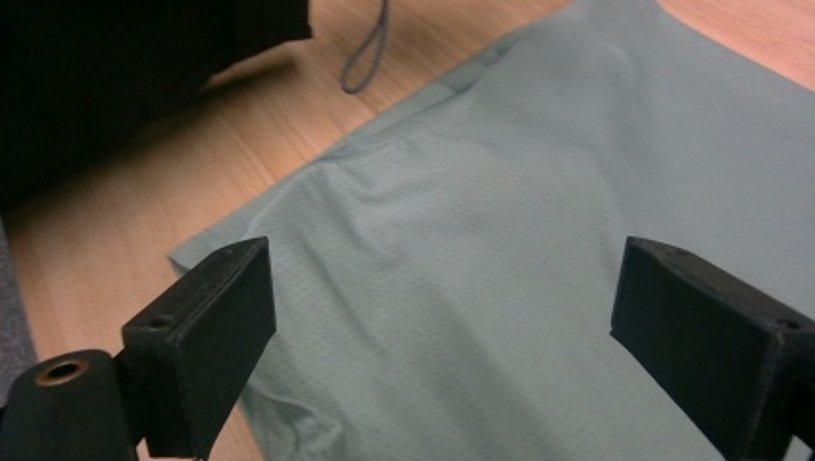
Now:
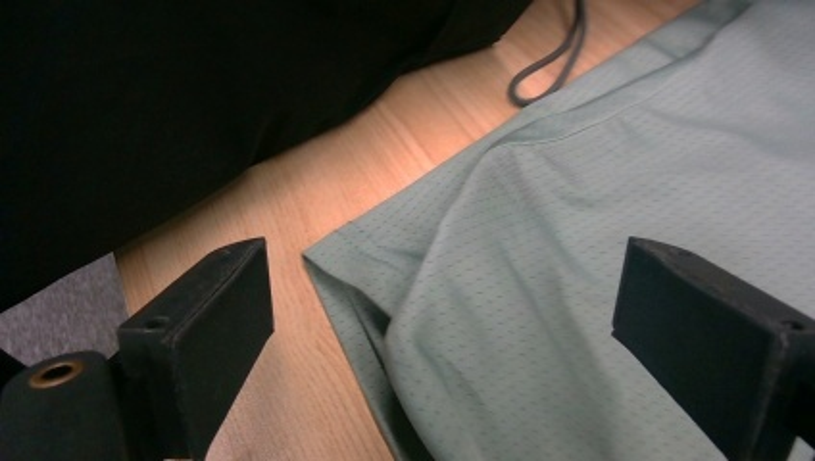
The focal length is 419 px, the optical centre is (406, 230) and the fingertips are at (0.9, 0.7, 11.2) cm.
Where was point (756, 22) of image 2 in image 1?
[510, 62]
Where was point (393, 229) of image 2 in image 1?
[242, 233]
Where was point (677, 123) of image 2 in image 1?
[447, 140]
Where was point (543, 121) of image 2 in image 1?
[351, 145]
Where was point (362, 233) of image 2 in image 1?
[215, 238]
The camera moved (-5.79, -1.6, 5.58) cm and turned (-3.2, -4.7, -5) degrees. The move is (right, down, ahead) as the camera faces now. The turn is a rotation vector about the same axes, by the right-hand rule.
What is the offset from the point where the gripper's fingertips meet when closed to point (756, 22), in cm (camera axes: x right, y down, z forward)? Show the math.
Match in image 1: (510, 62)
Lens distortion: small
With the camera's turn undone = (510, 62) rotated by (3.2, 4.7, 5) degrees = (567, 41)
Disparity in x = 567 - 756 = -189 px
Pixels from centre = 567 - 406 = 161 px
Depth = (focal length * move right - pixels from centre * move ahead) / disparity = (419 * (-5.79) - 161 * 5.58) / (-189) = (-2426.01 - 898.38) / (-189) = -3324.39 / (-189) = 17.6 cm
Right of the camera = (x - centre x) * depth / focal length = (756 - 406) * 17.6 / 419 = 14.7 cm
Down from the camera = (y - centre y) * depth / focal length = (22 - 230) * 17.6 / 419 = -8.7 cm
Offset = (right, down, depth) - fingertips = (14.7, -8.7, 17.6) - (0.9, 0.7, 11.2) = (13.8, -9.4, 6.4) cm
Between the fingers? no
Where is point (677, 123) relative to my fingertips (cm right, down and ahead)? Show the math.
Match in image 1: (447, 140)
Lens distortion: small
With the camera's turn undone = (447, 140) rotated by (3.2, 4.7, 5) degrees = (492, 119)
Disparity in x = 492 - 677 = -185 px
Pixels from centre = 492 - 406 = 86 px
Depth = (focal length * move right - pixels from centre * move ahead) / disparity = (419 * (-5.79) - 86 * 5.58) / (-185) = (-2426.01 - 479.88) / (-185) = -2905.89 / (-185) = 15.7 cm
Right of the camera = (x - centre x) * depth / focal length = (677 - 406) * 15.7 / 419 = 10.2 cm
Down from the camera = (y - centre y) * depth / focal length = (123 - 230) * 15.7 / 419 = -4.0 cm
Offset = (right, down, depth) - fingertips = (10.2, -4.0, 15.7) - (0.9, 0.7, 11.2) = (9.3, -4.7, 4.5) cm
Between the fingers? no
